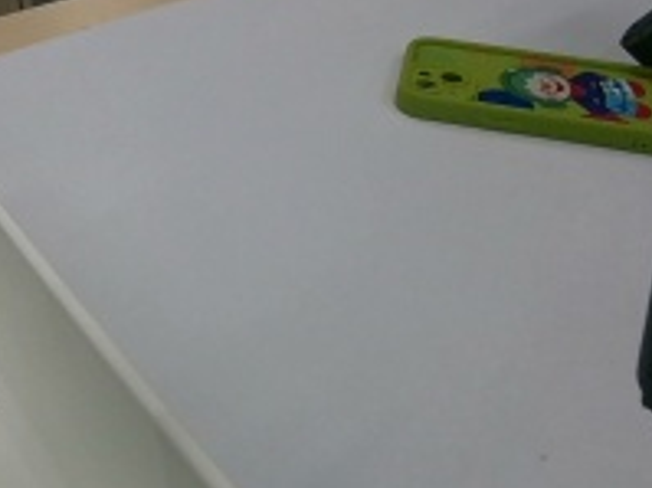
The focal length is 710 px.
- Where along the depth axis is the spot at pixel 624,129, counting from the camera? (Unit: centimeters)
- 37.2 cm
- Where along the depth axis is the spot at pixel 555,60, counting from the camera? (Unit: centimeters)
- 42.4 cm
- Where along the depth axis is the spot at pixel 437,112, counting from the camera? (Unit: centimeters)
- 38.0 cm
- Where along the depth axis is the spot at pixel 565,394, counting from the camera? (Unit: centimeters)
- 25.5 cm
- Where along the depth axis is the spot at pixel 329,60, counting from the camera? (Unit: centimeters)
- 42.7 cm
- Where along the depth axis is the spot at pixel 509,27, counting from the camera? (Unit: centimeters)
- 48.4 cm
